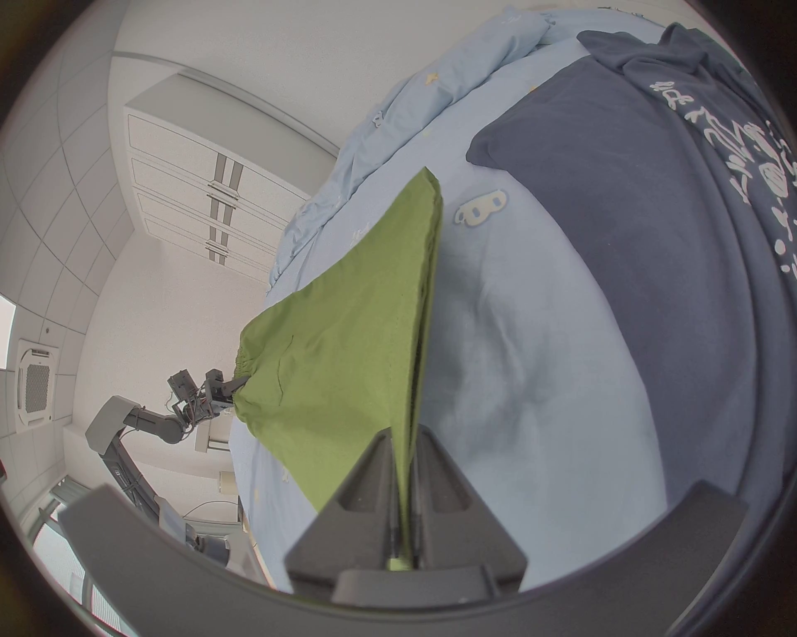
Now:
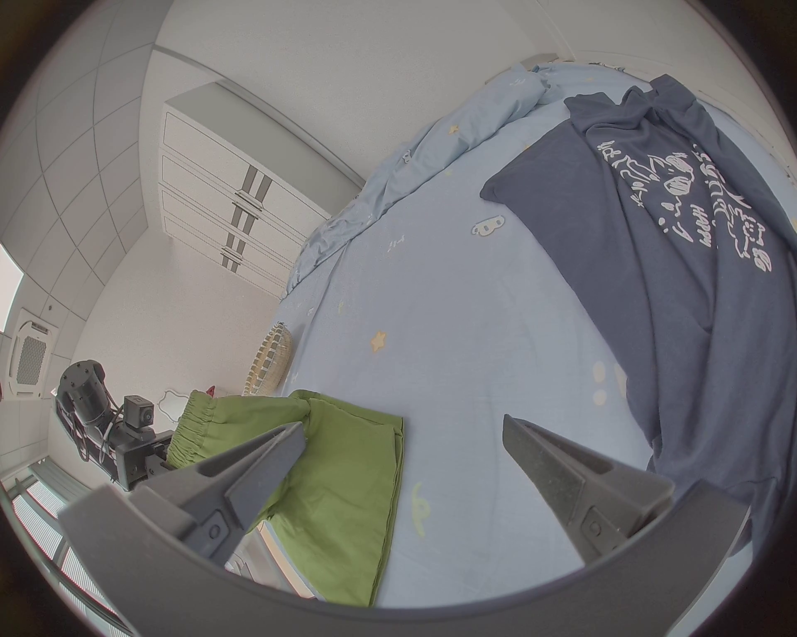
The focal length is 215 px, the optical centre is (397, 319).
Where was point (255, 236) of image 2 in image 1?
[236, 226]
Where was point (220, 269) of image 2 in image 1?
[209, 263]
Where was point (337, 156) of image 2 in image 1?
[314, 130]
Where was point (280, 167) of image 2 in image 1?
[252, 151]
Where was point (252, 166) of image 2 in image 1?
[221, 154]
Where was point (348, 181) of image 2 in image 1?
[329, 156]
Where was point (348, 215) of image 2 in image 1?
[317, 197]
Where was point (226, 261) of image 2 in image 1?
[212, 255]
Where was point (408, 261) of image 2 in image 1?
hidden
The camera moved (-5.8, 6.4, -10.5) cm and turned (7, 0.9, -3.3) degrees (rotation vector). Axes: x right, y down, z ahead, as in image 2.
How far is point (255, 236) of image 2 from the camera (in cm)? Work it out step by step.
In image 1: (236, 226)
Lens distortion: too large to triangulate
Depth ≈ 155.9 cm
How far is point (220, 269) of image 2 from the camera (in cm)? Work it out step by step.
In image 1: (209, 263)
Lens distortion: too large to triangulate
Depth ≈ 206.3 cm
